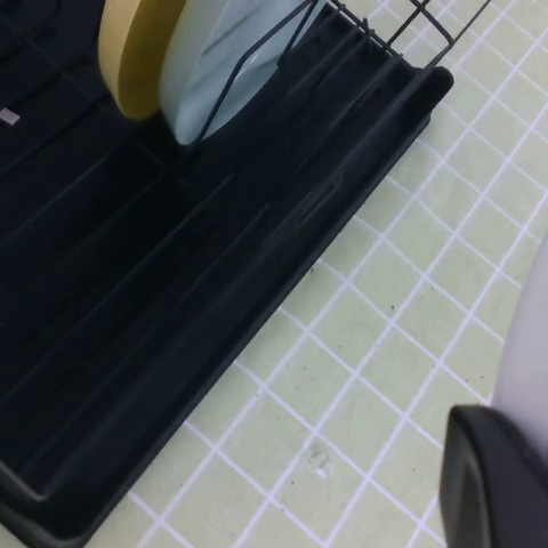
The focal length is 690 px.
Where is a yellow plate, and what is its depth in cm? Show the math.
Pixel: (136, 57)
Edges: (98, 44), (162, 61)
Apparent size = √((162 - 98)² + (61 - 44)²) = 66 px
True size ≈ 3.3 cm
Distance = focal length × true size / apparent size = 690 × 3.3 / 66 = 34.5 cm
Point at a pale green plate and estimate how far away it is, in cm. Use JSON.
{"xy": [216, 69], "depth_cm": 36.0}
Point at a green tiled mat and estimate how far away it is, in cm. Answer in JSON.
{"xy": [385, 321], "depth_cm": 45.2}
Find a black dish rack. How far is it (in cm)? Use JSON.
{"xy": [101, 285], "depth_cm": 38.0}
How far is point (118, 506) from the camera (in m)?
0.36
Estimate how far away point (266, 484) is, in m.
0.39
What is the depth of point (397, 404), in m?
0.43
